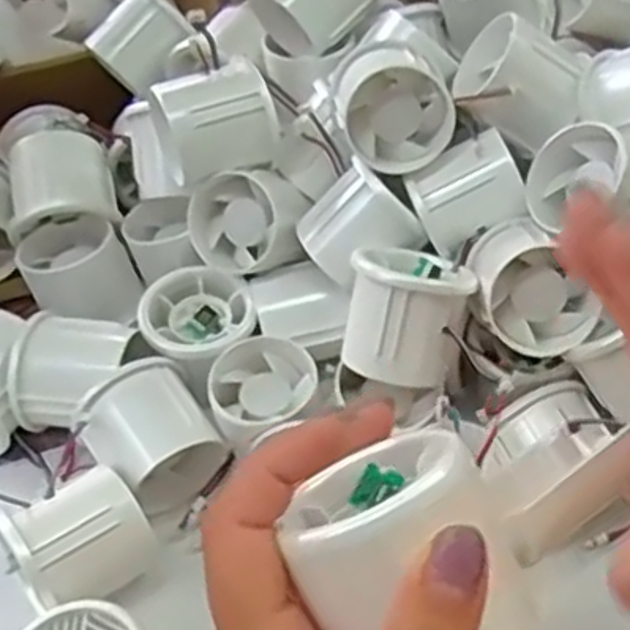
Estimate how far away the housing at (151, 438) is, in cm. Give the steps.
Edges: (109, 379), (195, 498)
Physical size ~ 6.9 cm
Apparent size = sqrt((195 - 109)**2 + (498 - 379)**2) = 147 px
Focal length ~ 900 px
Depth = focal length * physical size / apparent size = 900 * 6.9 / 147 = 42.2 cm
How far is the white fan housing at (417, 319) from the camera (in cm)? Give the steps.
Edges: (409, 250), (409, 389)
Physical size ~ 6.4 cm
Apparent size = 389 - 250 = 139 px
Depth = focal length * physical size / apparent size = 900 * 6.4 / 139 = 41.4 cm
